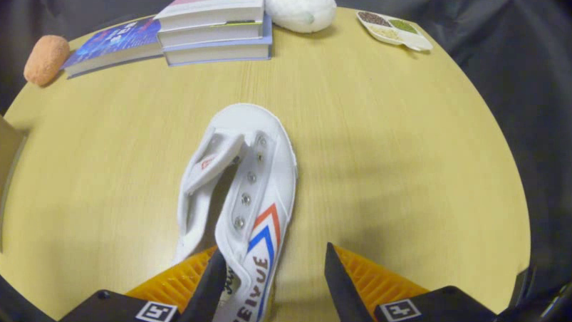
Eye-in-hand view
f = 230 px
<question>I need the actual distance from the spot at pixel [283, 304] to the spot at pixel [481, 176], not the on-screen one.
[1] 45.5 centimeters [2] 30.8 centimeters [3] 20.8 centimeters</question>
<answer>[2]</answer>
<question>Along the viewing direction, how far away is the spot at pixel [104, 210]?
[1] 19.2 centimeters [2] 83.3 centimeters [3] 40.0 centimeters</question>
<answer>[1]</answer>
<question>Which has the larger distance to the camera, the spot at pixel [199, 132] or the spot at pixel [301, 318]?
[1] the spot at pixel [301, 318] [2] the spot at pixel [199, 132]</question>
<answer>[2]</answer>
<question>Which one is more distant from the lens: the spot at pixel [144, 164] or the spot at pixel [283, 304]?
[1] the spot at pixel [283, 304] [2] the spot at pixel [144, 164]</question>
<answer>[2]</answer>
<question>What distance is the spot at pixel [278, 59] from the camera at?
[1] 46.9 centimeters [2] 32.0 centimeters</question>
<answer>[2]</answer>
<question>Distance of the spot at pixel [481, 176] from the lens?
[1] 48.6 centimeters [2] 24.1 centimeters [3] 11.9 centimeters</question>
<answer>[2]</answer>
